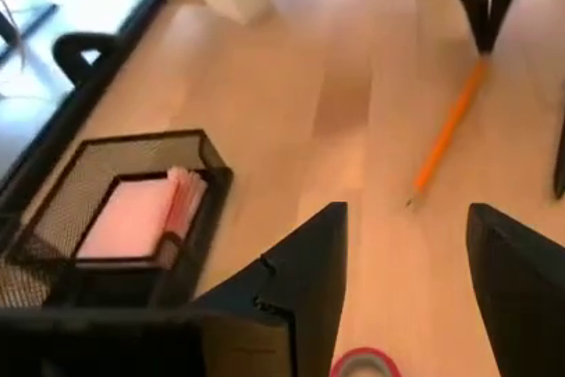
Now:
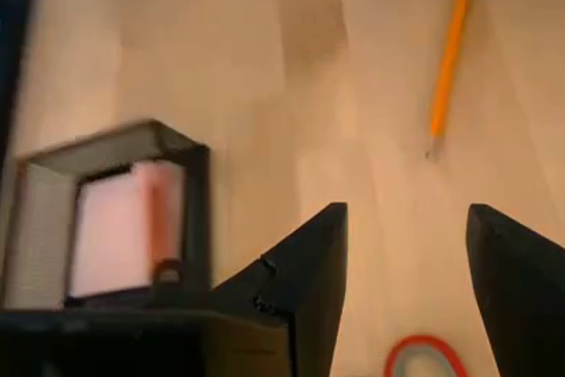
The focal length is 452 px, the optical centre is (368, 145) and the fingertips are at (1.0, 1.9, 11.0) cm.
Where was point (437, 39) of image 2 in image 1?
[438, 129]
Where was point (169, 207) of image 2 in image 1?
[184, 207]
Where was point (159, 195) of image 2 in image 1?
[181, 193]
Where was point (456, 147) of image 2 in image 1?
[434, 207]
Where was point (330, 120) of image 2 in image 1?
[338, 171]
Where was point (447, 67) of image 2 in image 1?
[440, 145]
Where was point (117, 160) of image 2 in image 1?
[158, 164]
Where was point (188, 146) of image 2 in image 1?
[219, 166]
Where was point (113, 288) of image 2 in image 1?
[118, 256]
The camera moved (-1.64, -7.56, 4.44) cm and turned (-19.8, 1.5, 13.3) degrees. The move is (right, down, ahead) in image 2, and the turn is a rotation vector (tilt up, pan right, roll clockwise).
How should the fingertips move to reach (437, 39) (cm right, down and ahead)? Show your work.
Match in image 1: (438, 129)
Lens distortion: small
With the camera's turn undone = (438, 129) rotated by (19.8, -1.5, -13.3) degrees = (406, -50)
Parallax in y = -50 - 39 = -89 px
Pixels from centre = -50 - 145 = -195 px
Depth = (focal length * move down - pixels from centre * move ahead) / parallax = (452 * (-7.56) - (-195) * 4.44) / (-89) = (-3417.12 - (-865.8)) / (-89) = -2551.32 / (-89) = 28.7 cm
Right of the camera = (x - centre x) * depth / focal length = (437 - 368) * 28.7 / 452 = 4.4 cm
Down from the camera = (y - centre y) * depth / focal length = (39 - 145) * 28.7 / 452 = -6.7 cm
Offset = (right, down, depth) - fingertips = (4.4, -6.7, 28.7) - (1.0, 1.9, 11.0) = (3.4, -8.6, 17.7) cm
Between the fingers? no
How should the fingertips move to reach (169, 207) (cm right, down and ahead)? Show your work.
Match in image 1: (184, 207)
Lens distortion: small
With the camera's turn undone = (184, 207) rotated by (19.8, -1.5, -13.3) degrees = (172, 93)
Parallax in y = 93 - 207 = -114 px
Pixels from centre = 93 - 145 = -52 px
Depth = (focal length * move down - pixels from centre * move ahead) / parallax = (452 * (-7.56) - (-52) * 4.44) / (-114) = (-3417.12 - (-230.88)) / (-114) = -3186.24 / (-114) = 27.9 cm
Right of the camera ≈ -12.5 cm
Down from the camera ≈ 3.9 cm
Offset = (right, down, depth) - fingertips = (-12.5, 3.9, 27.9) - (1.0, 1.9, 11.0) = (-13.5, 2.0, 16.9) cm
Between the fingers? no
